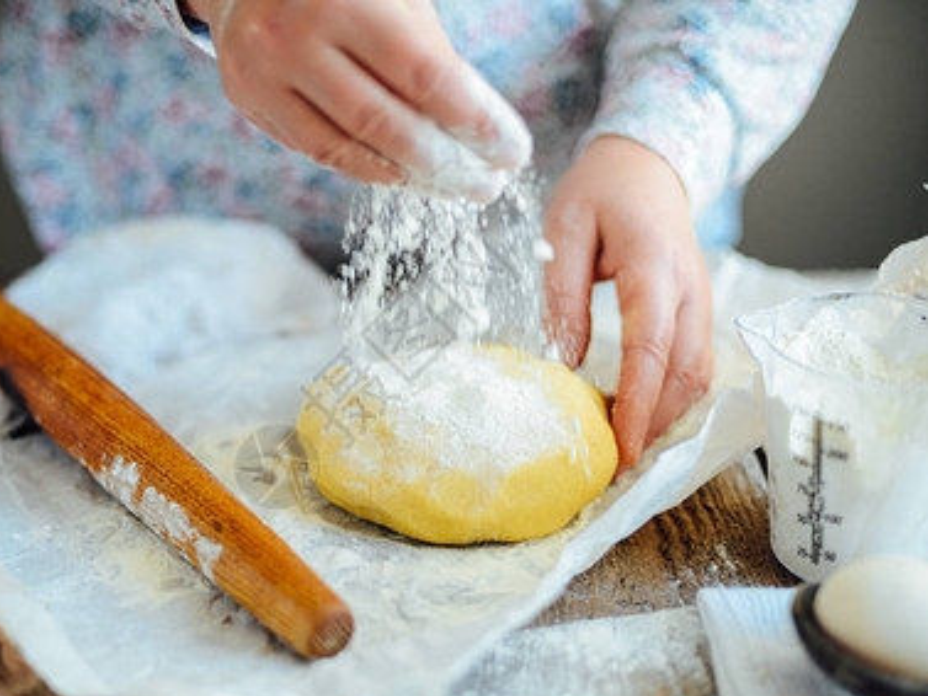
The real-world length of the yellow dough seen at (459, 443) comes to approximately 141 millimeters.
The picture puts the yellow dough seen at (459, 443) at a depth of 595 millimeters.
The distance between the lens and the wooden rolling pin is 595 millimeters.
